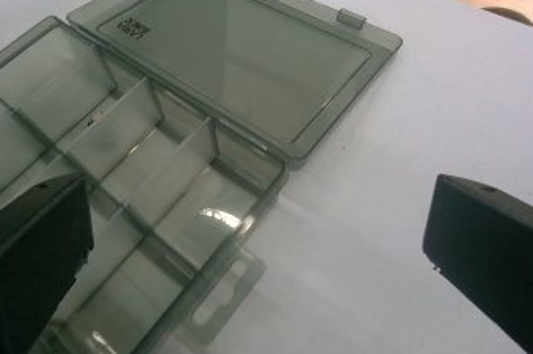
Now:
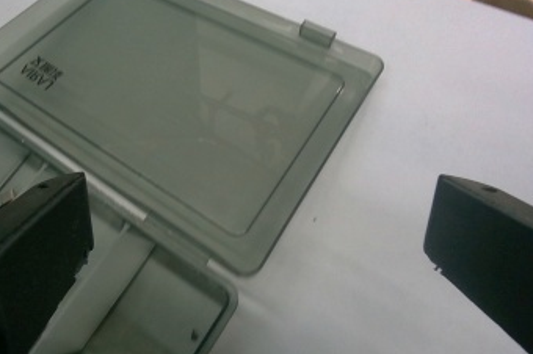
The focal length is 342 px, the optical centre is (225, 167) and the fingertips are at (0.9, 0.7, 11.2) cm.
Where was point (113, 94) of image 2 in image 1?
[189, 47]
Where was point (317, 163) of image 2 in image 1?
[346, 103]
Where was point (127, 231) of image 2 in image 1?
[209, 121]
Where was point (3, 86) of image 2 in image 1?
[104, 34]
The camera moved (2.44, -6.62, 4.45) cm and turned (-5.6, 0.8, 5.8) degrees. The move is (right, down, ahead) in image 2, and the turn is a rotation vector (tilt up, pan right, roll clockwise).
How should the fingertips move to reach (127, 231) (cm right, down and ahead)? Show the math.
Same point in image 1: (209, 121)
Lens distortion: small
With the camera's turn undone = (209, 121) rotated by (5.6, -0.8, -5.8) degrees = (198, 89)
Parallax in y = 89 − 231 = -142 px
Pixels from centre = 89 − 167 = -78 px
Depth = (focal length × move down − pixels from centre × move ahead) / parallax = (342 × (-6.62) − (-78) × 4.45) / (-142) = (-2264.04 − (-347.1)) / (-142) = -1916.94 / (-142) = 13.5 cm
Right of the camera = (x − centre x) × depth / focal length = (127 − 225) × 13.5 / 342 = -3.9 cm
Down from the camera = (y − centre y) × depth / focal length = (231 − 167) × 13.5 / 342 = 2.5 cm
Offset = (right, down, depth) − fingertips = (-3.9, 2.5, 13.5) − (0.9, 0.7, 11.2) = (-4.8, 1.8, 2.3) cm
Between the fingers? no
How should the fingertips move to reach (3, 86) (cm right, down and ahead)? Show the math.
Same point in image 1: (104, 34)
Lens distortion: small
With the camera's turn undone = (104, 34) rotated by (5.6, -0.8, -5.8) degrees = (78, 7)
Parallax in y = 7 − 86 = -79 px
Pixels from centre = 7 − 167 = -160 px
Depth = (focal length × move down − pixels from centre × move ahead) / parallax = (342 × (-6.62) − (-160) × 4.45) / (-79) = (-2264.04 − (-712)) / (-79) = -1552.04 / (-79) = 19.6 cm
Right of the camera = (x − centre x) × depth / focal length = (3 − 225) × 19.6 / 342 = -12.7 cm
Down from the camera = (y − centre y) × depth / focal length = (86 − 167) × 19.6 / 342 = -4.6 cm
Offset = (right, down, depth) − fingertips = (-12.7, -4.6, 19.6) − (0.9, 0.7, 11.2) = (-13.6, -5.3, 8.4) cm
Between the fingers? no
